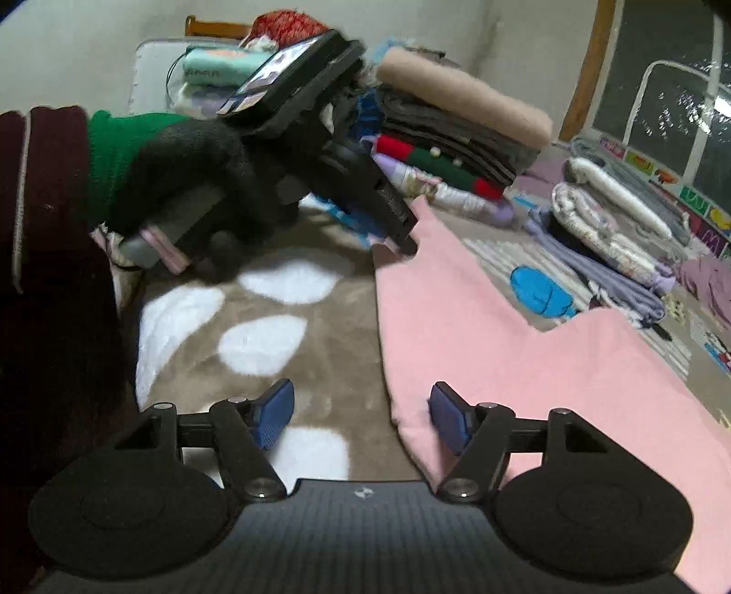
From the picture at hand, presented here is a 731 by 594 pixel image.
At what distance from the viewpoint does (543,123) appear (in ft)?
1.135

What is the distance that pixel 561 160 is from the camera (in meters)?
1.440

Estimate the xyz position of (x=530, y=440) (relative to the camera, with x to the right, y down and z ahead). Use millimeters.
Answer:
(47, 37, 82)

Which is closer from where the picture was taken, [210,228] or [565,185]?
[210,228]

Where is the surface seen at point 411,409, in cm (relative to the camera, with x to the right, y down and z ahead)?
(2.2, 4.5, 14.6)

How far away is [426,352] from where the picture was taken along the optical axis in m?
0.183

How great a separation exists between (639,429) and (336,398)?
0.708 ft

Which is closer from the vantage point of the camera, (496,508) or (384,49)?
(496,508)

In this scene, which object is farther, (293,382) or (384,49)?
(384,49)

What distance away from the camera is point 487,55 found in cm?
169.9

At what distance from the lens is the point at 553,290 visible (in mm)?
325

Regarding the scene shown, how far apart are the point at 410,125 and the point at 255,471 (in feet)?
1.502

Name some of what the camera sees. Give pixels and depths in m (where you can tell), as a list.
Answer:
- window (662, 100)
- pink garment (494, 338): 0.205 m
- beige patterned blanket (273, 301): 0.193 m

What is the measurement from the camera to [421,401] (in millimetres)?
152

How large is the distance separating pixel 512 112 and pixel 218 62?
1.232 ft

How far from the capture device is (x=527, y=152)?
0.401 metres

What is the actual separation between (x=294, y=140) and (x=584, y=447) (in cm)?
17.7

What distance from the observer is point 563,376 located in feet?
0.634
